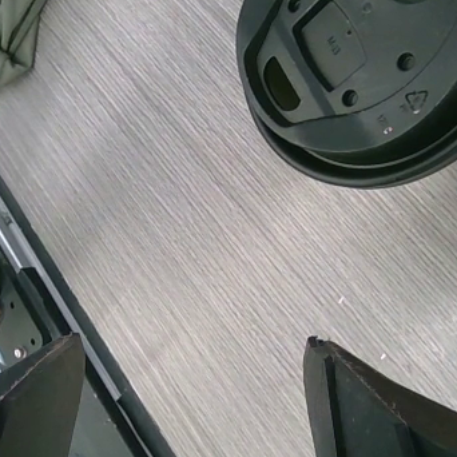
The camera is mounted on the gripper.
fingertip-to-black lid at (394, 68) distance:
9.3 cm
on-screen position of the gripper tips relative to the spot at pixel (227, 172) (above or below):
below
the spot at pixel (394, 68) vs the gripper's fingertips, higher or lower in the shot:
higher
